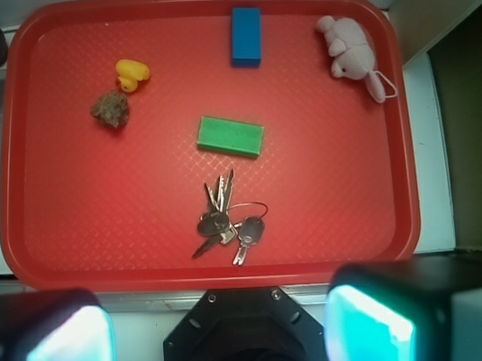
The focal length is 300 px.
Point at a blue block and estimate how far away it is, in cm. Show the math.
Pixel: (245, 36)
Endpoints: (231, 38), (260, 38)
Apparent size = 260 − 231 = 29 px
Actual size ≈ 3.0 cm
Depth = focal length × actual size / apparent size = 300 × 3.0 / 29 = 31.0 cm
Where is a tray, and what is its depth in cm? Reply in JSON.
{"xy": [39, 254], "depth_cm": 28.3}
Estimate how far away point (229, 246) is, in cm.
28.7
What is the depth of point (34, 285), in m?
0.272
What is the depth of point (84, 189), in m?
0.291
